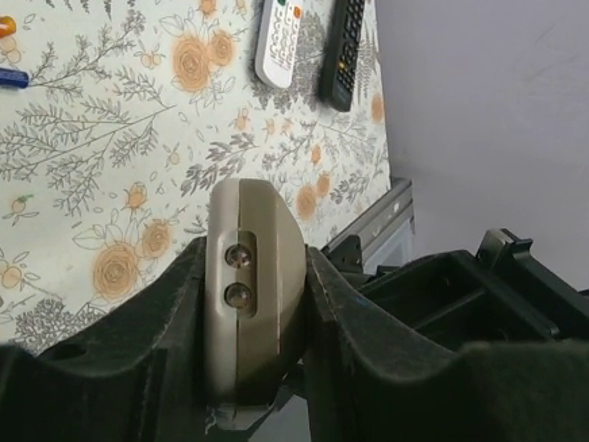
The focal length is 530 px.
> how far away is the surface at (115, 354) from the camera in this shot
Approx. 7.3 cm
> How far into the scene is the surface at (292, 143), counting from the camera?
Approx. 54.9 cm
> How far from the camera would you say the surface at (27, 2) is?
Approx. 29.3 cm
